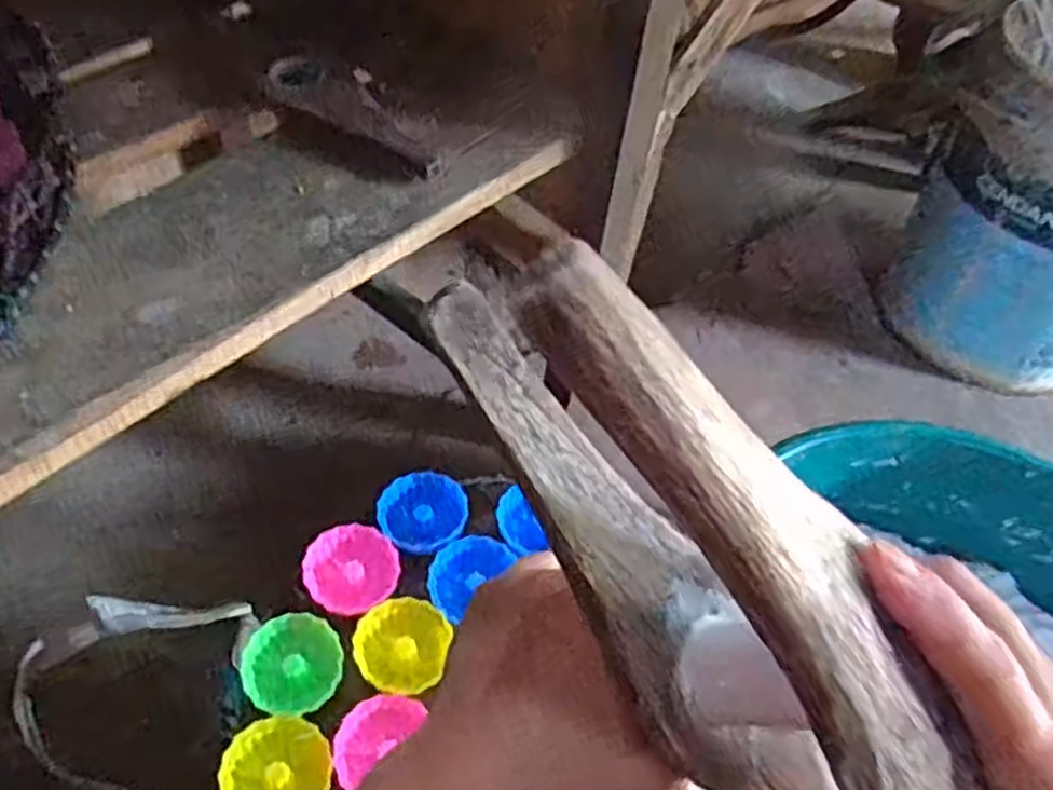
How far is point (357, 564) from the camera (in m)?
0.564
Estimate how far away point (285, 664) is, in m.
0.521
